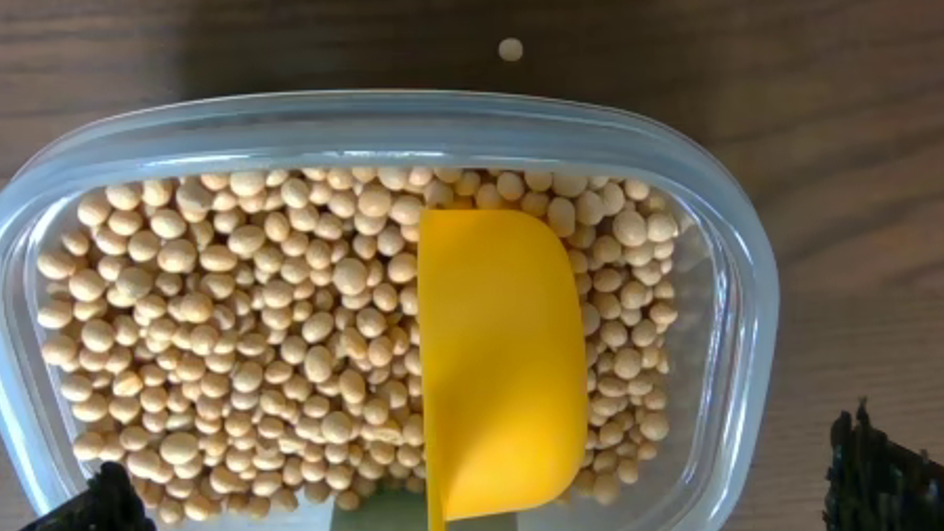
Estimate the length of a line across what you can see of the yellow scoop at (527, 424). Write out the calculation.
True span ≈ 3.4 cm
Edges: (423, 428), (587, 422)
Apparent span = √((587 − 423)² + (428 − 422)²) = 164 px
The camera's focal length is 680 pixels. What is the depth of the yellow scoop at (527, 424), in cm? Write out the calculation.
Distance = focal length × true span ÷ apparent span = 680 × 3.4 ÷ 164 = 14.1 cm
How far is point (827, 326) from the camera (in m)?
0.217
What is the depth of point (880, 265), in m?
0.208
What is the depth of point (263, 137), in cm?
12.0
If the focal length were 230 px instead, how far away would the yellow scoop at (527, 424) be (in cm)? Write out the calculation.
Distance = focal length × true span ÷ apparent span = 230 × 3.4 ÷ 164 = 4.8 cm
